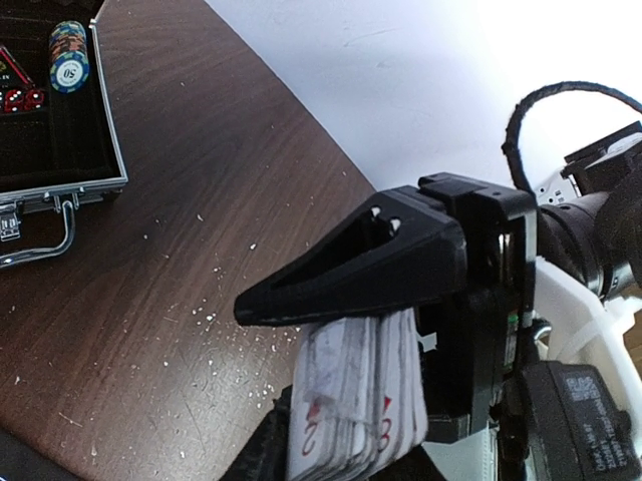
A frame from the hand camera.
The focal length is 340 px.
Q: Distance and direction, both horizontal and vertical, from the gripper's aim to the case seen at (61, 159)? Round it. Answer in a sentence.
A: I'd say 21 cm left and 7 cm up.
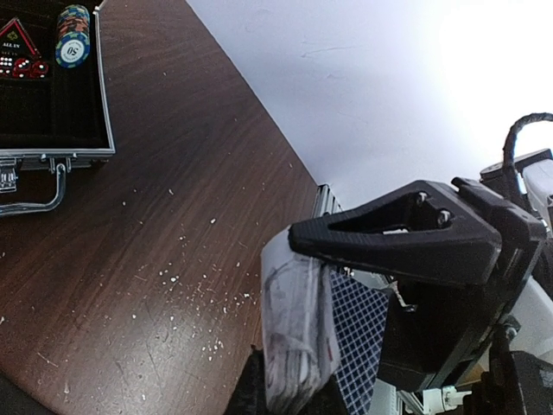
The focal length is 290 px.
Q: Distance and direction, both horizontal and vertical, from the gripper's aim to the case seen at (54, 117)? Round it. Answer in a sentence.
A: I'd say 21 cm left and 9 cm up.
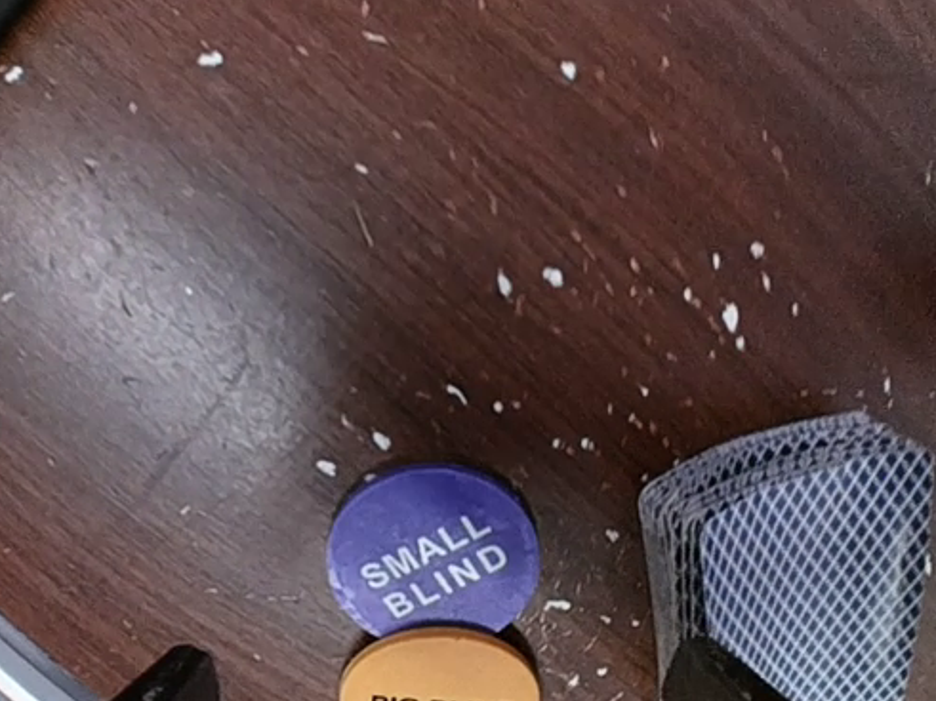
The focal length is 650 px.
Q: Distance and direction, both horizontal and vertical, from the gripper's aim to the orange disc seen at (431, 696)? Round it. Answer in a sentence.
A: I'd say 0 cm left and 5 cm down.
